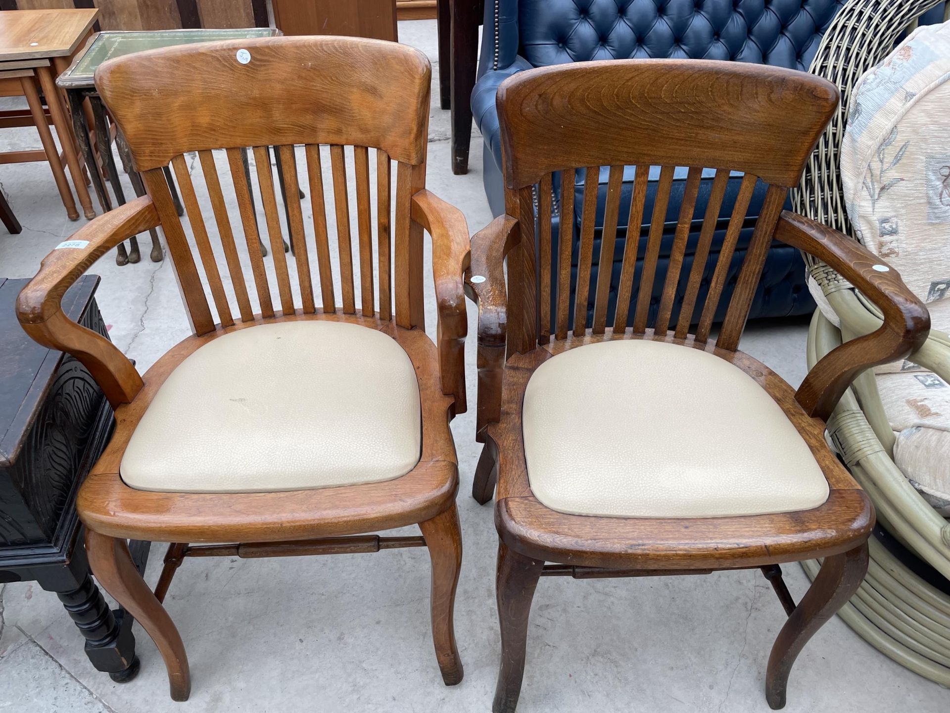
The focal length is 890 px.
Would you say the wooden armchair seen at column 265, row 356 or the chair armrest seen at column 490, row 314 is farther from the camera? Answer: the wooden armchair
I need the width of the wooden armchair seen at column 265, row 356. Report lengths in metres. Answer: 0.59 meters
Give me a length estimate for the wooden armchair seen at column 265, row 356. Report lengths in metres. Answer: 0.89 meters
